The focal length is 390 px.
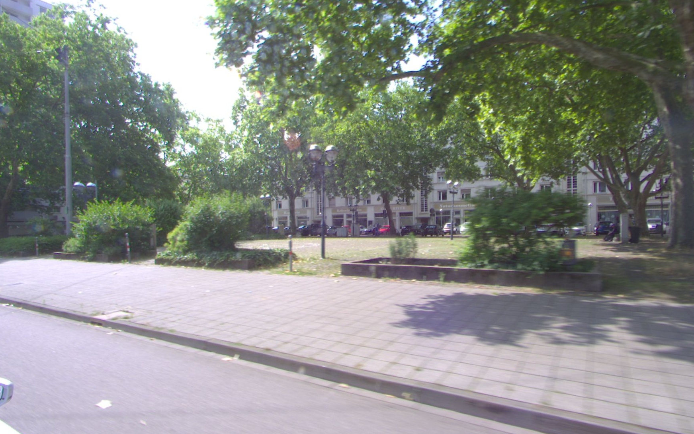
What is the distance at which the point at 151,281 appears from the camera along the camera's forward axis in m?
10.3

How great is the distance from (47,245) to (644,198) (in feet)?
123

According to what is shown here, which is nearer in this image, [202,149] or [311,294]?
[311,294]

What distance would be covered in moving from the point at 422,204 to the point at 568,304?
6210cm

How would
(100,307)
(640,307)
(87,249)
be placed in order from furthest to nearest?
(87,249) → (100,307) → (640,307)

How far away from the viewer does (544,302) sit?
643 cm

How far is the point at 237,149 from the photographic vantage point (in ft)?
175

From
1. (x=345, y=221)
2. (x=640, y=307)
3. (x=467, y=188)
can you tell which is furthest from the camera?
(x=345, y=221)

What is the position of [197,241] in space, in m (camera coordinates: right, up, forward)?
(-5.23, -0.83, 13.91)

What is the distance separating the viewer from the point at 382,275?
9.38 m

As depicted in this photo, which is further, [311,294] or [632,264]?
[632,264]

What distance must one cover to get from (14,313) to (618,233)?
28768mm

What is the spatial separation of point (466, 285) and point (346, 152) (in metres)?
33.2

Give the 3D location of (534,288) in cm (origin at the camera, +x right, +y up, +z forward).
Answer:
(371, -137, 756)

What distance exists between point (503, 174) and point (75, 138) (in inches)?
1546

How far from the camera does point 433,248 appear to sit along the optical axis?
18025mm

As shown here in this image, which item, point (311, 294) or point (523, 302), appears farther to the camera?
point (311, 294)

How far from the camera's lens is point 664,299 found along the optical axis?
6229 millimetres

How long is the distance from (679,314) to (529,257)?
2735mm

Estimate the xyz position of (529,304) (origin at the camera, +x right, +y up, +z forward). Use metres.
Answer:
(3.06, -1.40, 6.39)

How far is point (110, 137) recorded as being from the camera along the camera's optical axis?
1402 inches

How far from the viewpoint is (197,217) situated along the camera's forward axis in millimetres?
13220

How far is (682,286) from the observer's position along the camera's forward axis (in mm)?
7008
